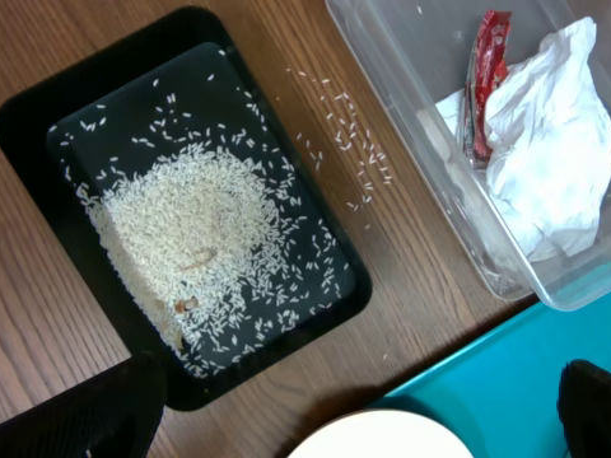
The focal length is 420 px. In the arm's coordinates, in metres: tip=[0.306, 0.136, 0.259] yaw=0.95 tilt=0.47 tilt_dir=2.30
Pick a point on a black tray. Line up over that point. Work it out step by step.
Black tray: pixel (182, 50)
Spot straight below the gripper: (329, 270)
Offset right in the image ≈ -0.124 m
Offset up in the image ≈ 0.183 m
Image right, in the arm's axes = (cos(yaw), sin(yaw)) = (cos(0.95), sin(0.95)) = (0.582, 0.813)
Image up, in the arm's axes = (-sin(yaw), cos(yaw)) = (-0.813, 0.582)
Move = offset right × image right + offset up × image up = -0.124 × (0.582, 0.813) + 0.183 × (-0.813, 0.582) = (-0.221, 0.006) m
Goal = tip + move = (0.306, 0.136) + (-0.221, 0.006) = (0.085, 0.142) m
Distance to move = √((-0.221)² + 0.006²) = 0.221 m
Lined up already (within 0.02 m)? 0.221 ≥ 0.02, so no
